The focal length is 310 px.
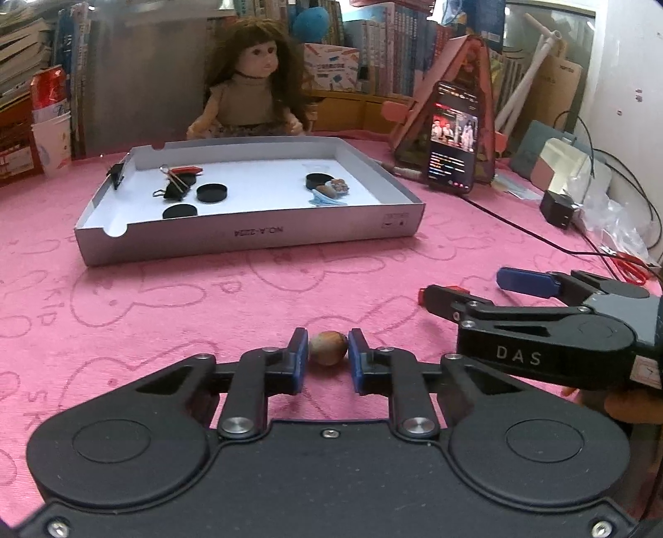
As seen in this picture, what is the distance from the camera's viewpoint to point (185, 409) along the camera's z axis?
63 millimetres

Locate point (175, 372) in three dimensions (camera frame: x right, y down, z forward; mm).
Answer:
(-48, 34, 82)

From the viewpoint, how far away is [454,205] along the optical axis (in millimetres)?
382

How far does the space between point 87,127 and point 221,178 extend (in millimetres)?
324

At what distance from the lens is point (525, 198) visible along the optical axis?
1.548 feet

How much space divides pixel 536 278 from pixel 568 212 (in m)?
0.31

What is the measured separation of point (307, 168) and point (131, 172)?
23.8 cm

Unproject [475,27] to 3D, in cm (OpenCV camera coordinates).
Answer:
(36.6, -58.9, 54.7)

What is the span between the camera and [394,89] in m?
0.62

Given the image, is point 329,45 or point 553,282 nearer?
point 553,282

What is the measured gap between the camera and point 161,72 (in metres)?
0.41

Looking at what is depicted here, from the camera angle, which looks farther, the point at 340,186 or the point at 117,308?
the point at 340,186

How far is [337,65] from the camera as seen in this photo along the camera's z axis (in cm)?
52.2

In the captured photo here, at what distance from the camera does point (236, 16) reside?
0.41 metres

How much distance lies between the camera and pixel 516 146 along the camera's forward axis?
65.6 cm

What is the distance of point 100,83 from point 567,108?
0.98 meters

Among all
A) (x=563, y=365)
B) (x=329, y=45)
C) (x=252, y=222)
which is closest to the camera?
(x=563, y=365)

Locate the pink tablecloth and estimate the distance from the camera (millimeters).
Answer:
(207, 298), 192 millimeters
